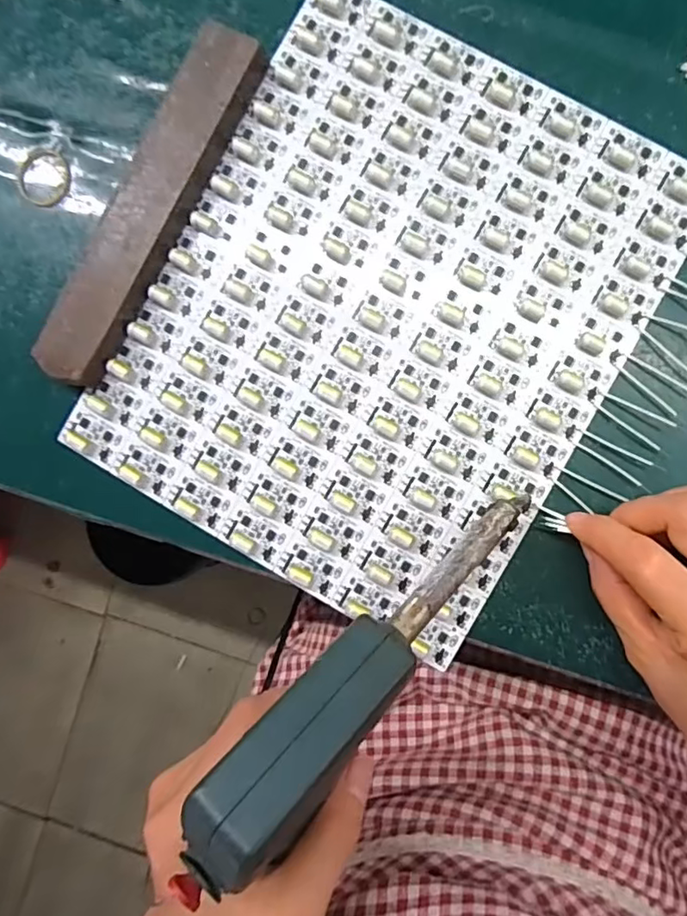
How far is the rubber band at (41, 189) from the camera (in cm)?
30.7
